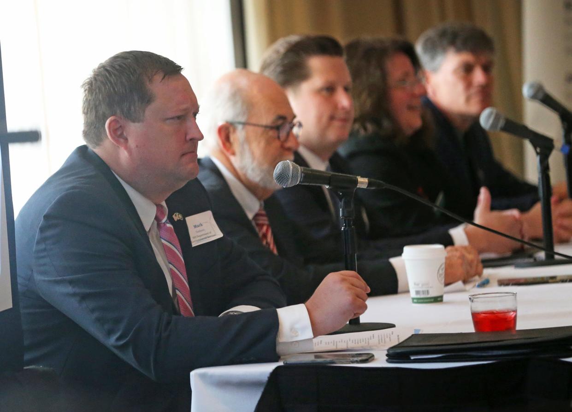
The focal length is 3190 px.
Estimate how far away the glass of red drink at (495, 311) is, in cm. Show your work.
Edge pixels: (470, 311), (517, 311)
True size parallel to the image plane ≈ 8.0 cm
Apparent size = 517 - 470 = 47 px
Depth = focal length * true size / apparent size = 3190 * 8.0 / 47 = 543.0 cm
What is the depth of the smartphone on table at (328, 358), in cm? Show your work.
Edge pixels: (282, 358), (374, 358)
True size parallel to the image plane ≈ 15.5 cm
Apparent size = 374 - 282 = 92 px
Depth = focal length * true size / apparent size = 3190 * 15.5 / 92 = 537.4 cm
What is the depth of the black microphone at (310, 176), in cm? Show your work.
Edge pixels: (277, 163), (383, 187)
True size parallel to the image plane ≈ 18.8 cm
Apparent size = sqrt((383 - 277)^2 + (187 - 163)^2) = 109 px
Depth = focal length * true size / apparent size = 3190 * 18.8 / 109 = 550.2 cm
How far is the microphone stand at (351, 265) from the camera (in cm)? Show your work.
Edge pixels: (353, 189), (352, 332)
True size parallel to the image plane ≈ 25.2 cm
Apparent size = sqrt((353 - 352)^2 + (332 - 189)^2) = 143 px
Depth = focal length * true size / apparent size = 3190 * 25.2 / 143 = 562.2 cm
